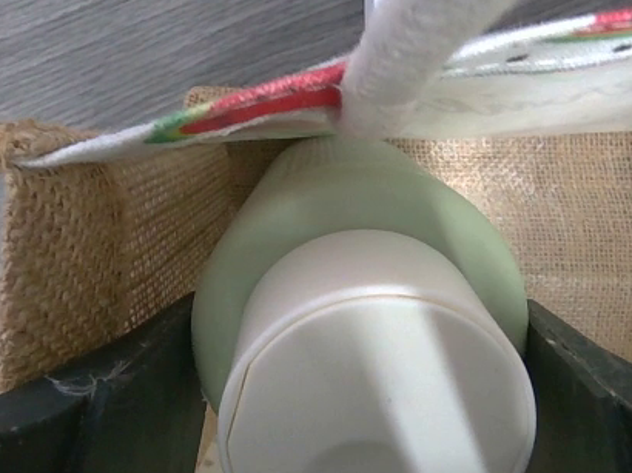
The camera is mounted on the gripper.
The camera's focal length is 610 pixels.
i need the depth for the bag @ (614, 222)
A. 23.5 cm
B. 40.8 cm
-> A.
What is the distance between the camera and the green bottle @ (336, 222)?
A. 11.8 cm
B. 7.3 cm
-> A.
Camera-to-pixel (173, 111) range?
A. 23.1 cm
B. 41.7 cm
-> A.
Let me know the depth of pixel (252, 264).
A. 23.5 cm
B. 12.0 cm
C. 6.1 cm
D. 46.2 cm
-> B.
